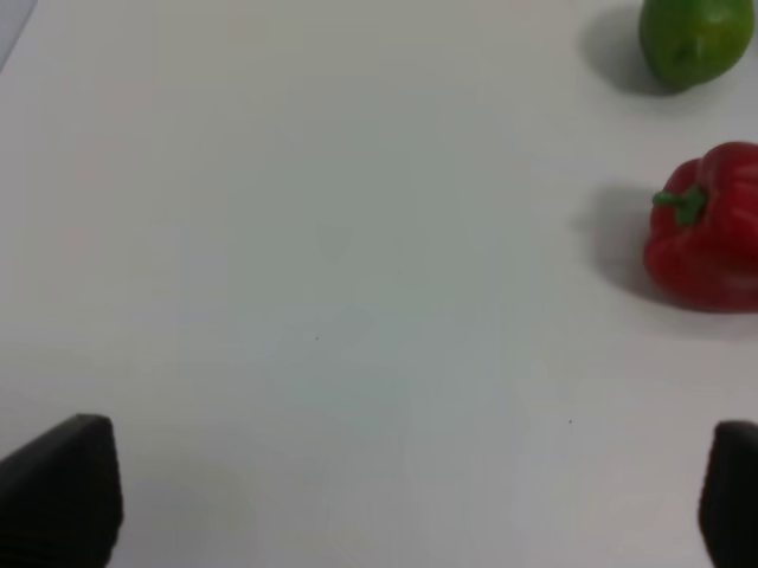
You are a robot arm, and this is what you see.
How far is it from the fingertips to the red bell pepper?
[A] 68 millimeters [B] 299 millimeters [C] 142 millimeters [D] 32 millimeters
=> [B]
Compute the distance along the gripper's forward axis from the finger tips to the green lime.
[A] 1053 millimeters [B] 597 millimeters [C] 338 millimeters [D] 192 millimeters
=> [C]
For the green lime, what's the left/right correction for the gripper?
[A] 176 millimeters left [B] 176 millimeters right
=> [B]
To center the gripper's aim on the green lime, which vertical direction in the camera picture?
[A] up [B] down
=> [A]
